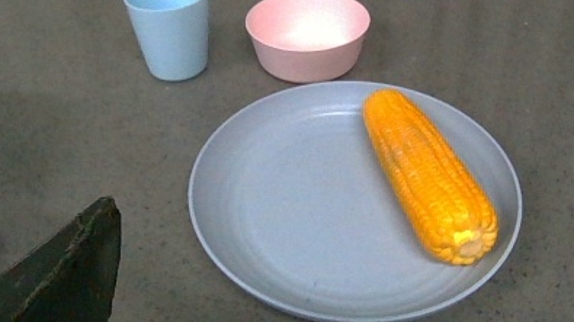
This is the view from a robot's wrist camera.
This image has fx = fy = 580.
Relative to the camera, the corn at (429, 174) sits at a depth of 0.37m.
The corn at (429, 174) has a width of 0.05m.
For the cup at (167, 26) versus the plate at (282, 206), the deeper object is the cup.
